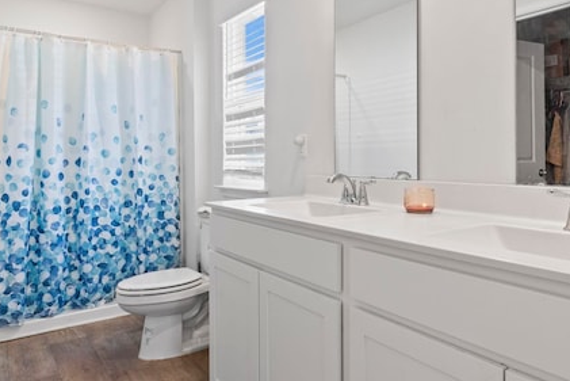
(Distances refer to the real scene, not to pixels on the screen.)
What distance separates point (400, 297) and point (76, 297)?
2.77m

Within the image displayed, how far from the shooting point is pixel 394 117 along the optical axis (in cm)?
178

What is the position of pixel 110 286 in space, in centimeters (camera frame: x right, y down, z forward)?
(-119, 67, 330)

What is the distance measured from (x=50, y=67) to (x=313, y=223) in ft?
8.30

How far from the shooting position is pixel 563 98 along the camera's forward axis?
1.23 metres

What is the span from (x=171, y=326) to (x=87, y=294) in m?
0.93

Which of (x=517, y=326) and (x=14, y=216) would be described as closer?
(x=517, y=326)

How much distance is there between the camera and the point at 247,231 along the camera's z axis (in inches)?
66.0

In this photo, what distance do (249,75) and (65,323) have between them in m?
2.01

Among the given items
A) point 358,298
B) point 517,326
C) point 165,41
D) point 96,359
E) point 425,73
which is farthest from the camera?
point 165,41

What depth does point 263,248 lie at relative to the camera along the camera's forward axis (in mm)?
1566

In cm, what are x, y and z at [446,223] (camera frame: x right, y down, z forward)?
(46, 9, 128)

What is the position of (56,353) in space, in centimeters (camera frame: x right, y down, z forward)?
(-128, 92, 271)

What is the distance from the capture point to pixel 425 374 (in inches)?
37.1

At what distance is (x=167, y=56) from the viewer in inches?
137

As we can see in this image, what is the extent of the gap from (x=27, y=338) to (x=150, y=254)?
2.88 ft

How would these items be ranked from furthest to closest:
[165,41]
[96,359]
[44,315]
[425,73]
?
[165,41], [44,315], [96,359], [425,73]

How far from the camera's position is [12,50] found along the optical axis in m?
3.00

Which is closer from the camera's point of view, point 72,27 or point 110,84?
point 110,84

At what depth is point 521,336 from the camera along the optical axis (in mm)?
754

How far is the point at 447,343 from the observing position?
0.90 metres

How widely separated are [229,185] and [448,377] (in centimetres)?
236

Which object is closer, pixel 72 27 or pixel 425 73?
pixel 425 73
